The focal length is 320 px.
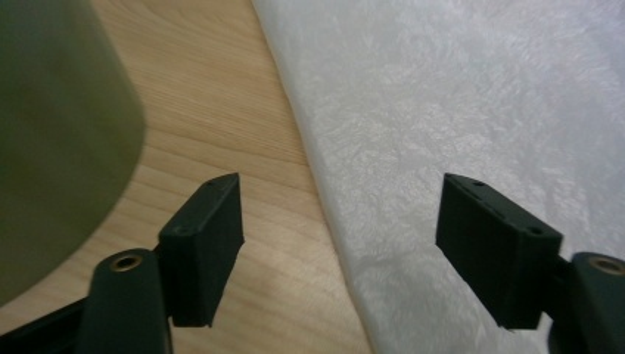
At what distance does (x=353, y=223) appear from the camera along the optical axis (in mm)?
131

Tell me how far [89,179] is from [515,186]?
176mm

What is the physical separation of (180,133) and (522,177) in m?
0.16

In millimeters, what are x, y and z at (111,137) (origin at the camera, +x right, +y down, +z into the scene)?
(-83, -16, 132)

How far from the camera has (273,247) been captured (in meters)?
0.13

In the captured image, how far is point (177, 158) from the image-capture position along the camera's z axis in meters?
0.16

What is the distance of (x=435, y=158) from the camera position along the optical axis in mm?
148

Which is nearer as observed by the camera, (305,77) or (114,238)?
(114,238)

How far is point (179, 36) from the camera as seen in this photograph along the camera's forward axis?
0.21 metres

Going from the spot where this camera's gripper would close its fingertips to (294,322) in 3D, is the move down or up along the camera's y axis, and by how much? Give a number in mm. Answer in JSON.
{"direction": "down", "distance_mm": 46}

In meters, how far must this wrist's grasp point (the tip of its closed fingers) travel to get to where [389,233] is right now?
0.03

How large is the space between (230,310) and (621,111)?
8.05 inches

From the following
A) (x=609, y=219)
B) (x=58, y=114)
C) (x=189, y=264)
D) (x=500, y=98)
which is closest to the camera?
(x=189, y=264)

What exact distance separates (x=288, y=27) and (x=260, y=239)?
5.77 inches

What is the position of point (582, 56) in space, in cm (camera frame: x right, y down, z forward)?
(15.4, -6.8, 18.1)

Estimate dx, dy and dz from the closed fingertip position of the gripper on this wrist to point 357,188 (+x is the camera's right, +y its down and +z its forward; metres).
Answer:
(0.011, -0.001, 0.028)

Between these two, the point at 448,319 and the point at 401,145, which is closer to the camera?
the point at 448,319

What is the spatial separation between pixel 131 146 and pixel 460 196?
0.460 ft

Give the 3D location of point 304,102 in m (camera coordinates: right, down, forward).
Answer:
(-0.004, -0.040, 0.172)

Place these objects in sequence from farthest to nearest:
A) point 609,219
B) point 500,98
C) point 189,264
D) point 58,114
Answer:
1. point 500,98
2. point 609,219
3. point 58,114
4. point 189,264

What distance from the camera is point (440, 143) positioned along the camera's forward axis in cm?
15.3

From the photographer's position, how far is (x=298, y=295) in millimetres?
119

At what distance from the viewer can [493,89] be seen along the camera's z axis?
0.17 metres

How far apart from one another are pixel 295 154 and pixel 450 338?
9.7 cm

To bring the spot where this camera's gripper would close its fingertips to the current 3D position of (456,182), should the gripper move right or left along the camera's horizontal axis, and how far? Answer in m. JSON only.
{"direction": "right", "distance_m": 0.032}

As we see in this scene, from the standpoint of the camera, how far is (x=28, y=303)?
0.12 m

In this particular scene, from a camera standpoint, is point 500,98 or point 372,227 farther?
point 500,98
